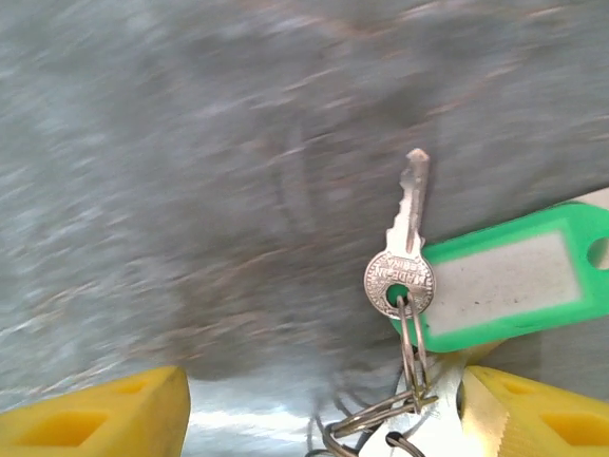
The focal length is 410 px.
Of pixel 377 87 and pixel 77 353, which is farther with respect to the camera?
pixel 77 353

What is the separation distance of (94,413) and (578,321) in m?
0.097

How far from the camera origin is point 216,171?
9.0 cm

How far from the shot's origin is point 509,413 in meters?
0.067

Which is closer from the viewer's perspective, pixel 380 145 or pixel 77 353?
pixel 380 145

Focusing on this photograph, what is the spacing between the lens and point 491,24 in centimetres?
7.7

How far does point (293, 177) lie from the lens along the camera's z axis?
0.088 meters

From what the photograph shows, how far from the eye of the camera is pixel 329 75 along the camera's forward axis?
0.271ft

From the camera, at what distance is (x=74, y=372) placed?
0.106 meters

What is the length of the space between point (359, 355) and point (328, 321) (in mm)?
11

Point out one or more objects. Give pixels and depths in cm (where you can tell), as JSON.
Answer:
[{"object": "small silver key", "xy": [404, 251], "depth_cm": 8.6}, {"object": "keyring", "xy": [368, 451]}, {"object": "green tag", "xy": [517, 279], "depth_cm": 8.4}]

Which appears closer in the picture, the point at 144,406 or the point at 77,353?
the point at 144,406

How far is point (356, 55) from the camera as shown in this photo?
0.081m

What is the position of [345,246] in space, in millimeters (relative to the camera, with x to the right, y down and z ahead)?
(9, 4, 89)

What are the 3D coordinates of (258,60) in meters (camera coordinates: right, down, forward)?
(-0.009, -0.034, 0.084)

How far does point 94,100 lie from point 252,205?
0.041 m

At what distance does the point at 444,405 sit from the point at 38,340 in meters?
0.101

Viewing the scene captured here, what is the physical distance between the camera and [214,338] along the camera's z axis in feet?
0.322
